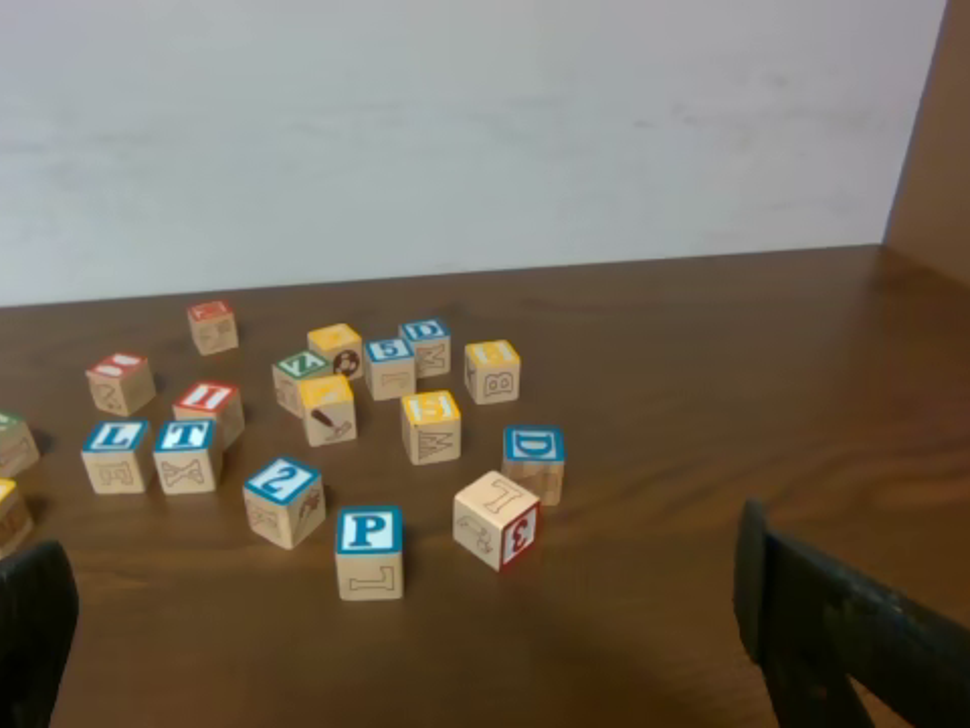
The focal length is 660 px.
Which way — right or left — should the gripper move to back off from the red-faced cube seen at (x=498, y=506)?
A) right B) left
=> B
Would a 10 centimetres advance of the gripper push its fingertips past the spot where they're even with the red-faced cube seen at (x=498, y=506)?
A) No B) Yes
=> A
